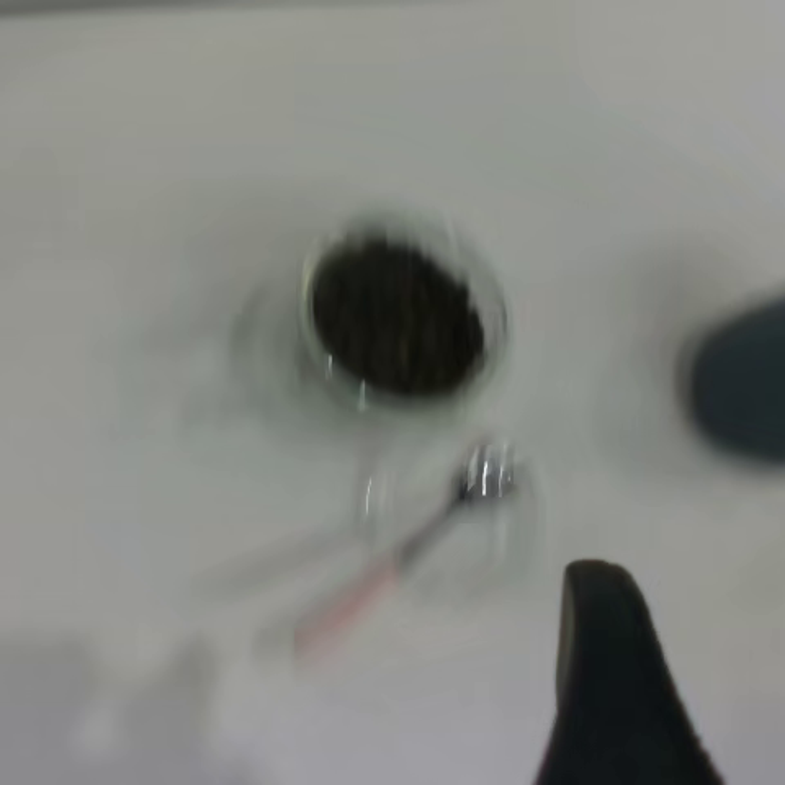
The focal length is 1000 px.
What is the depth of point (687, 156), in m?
0.579
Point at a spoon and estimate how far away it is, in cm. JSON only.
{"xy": [484, 478], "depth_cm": 47.2}
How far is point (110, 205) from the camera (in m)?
0.445
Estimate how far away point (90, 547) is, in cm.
40.2
